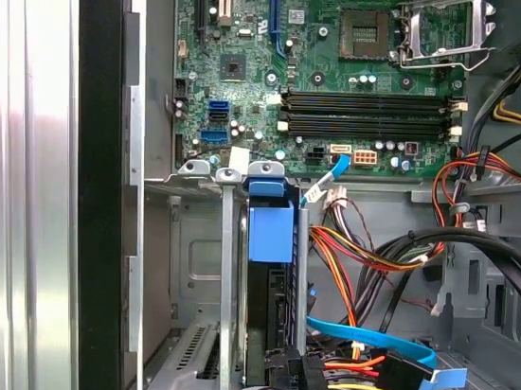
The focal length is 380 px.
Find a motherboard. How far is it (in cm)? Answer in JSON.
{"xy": [297, 82], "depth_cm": 31.6}
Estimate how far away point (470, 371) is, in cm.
28.7
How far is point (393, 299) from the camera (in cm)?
33.4
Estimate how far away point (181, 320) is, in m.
0.336
